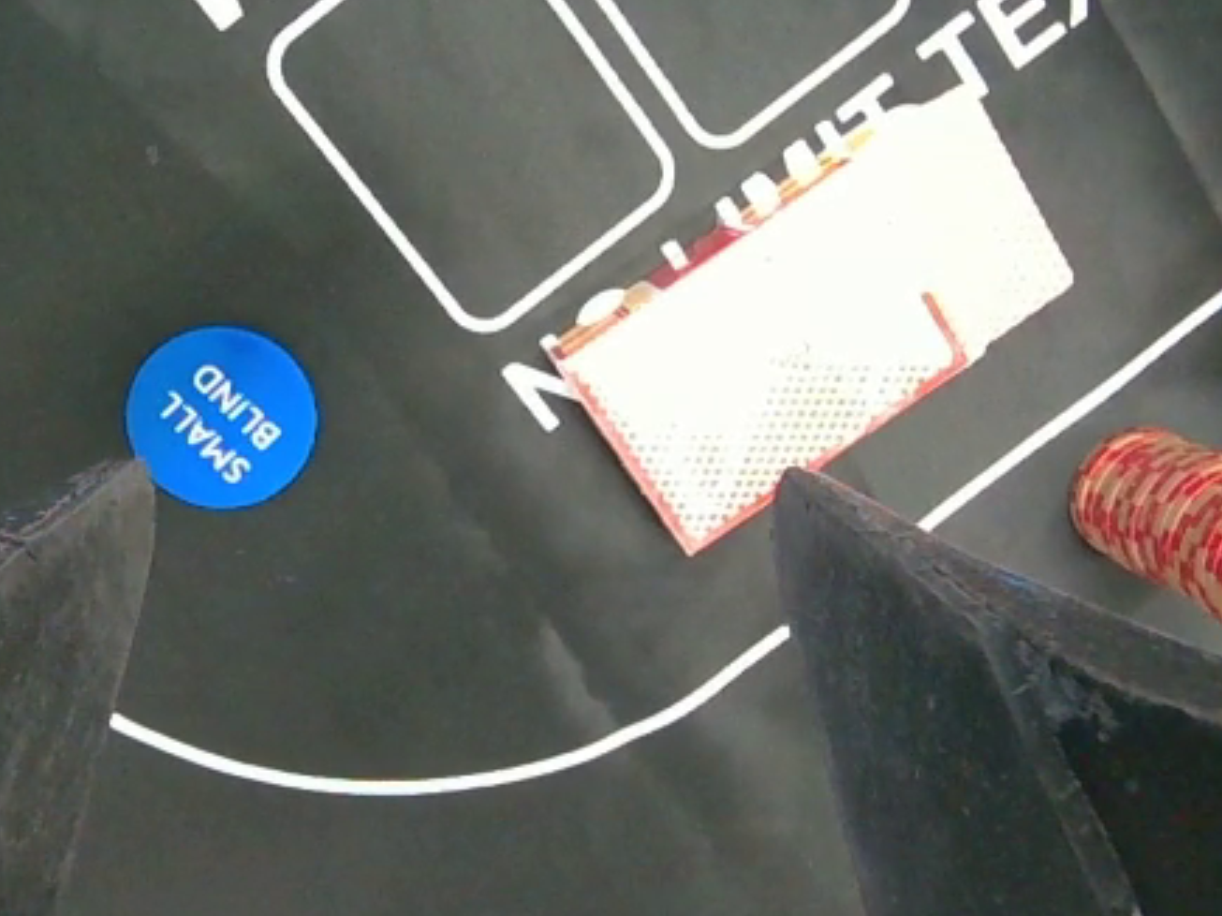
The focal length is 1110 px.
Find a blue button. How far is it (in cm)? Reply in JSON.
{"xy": [223, 411], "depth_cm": 28.9}
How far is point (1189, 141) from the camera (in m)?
0.31
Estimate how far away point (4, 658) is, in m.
0.10
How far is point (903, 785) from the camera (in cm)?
10.6
